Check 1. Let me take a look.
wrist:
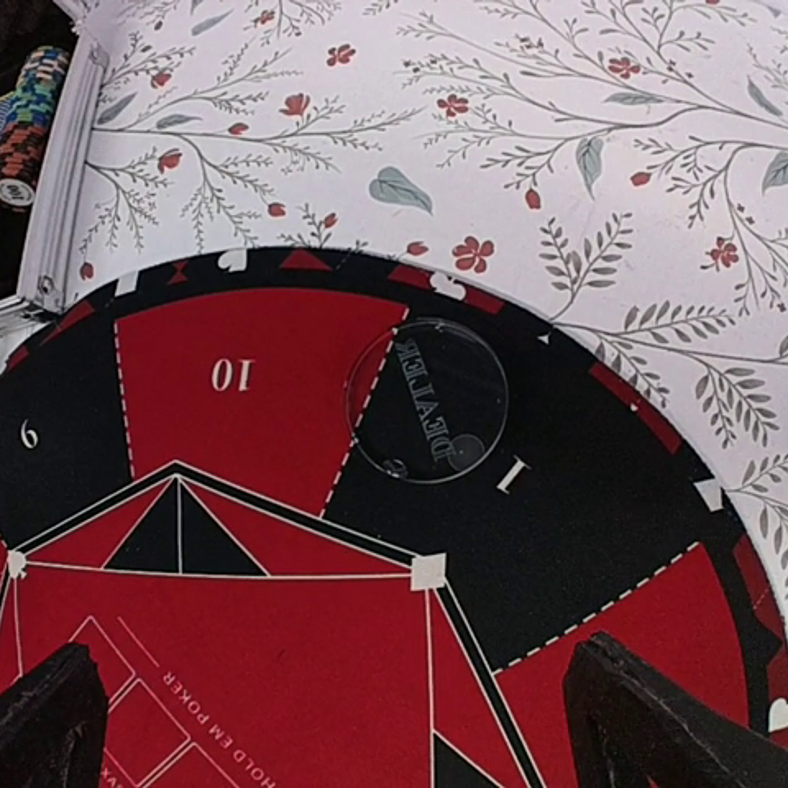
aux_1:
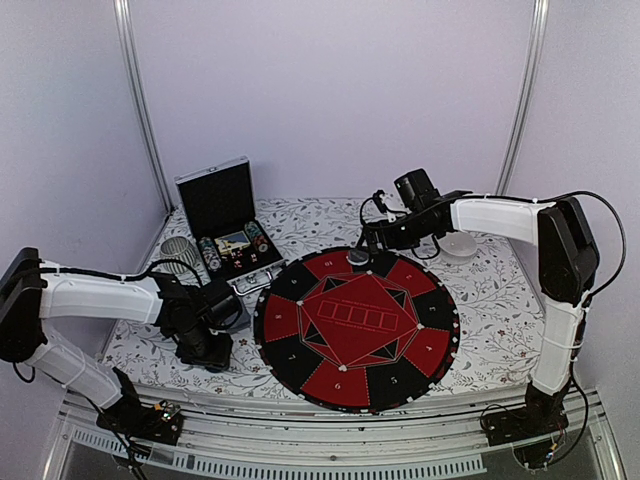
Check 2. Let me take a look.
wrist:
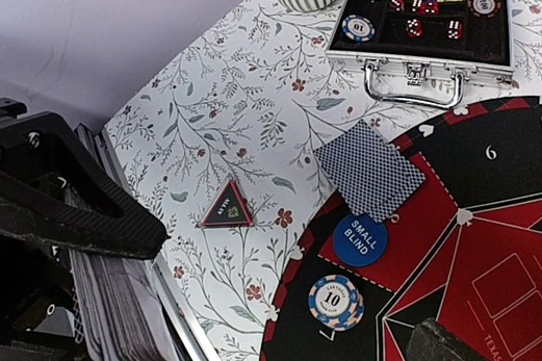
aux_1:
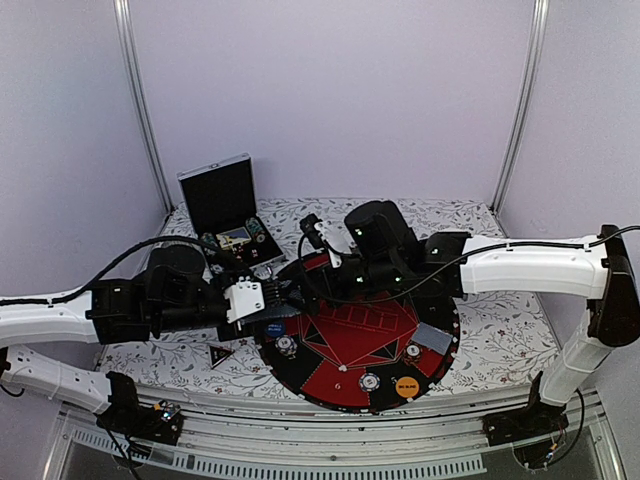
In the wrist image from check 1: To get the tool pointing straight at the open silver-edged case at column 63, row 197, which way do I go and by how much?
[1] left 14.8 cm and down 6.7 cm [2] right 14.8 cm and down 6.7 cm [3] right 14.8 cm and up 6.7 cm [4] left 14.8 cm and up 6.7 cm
4
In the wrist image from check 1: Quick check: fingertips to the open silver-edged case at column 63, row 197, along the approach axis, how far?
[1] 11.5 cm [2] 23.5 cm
2
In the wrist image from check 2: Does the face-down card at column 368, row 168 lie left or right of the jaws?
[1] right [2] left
1
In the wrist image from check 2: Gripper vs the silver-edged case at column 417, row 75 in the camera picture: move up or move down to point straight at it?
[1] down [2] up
2
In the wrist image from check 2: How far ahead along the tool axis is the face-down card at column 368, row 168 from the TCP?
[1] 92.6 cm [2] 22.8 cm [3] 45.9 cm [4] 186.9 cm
2
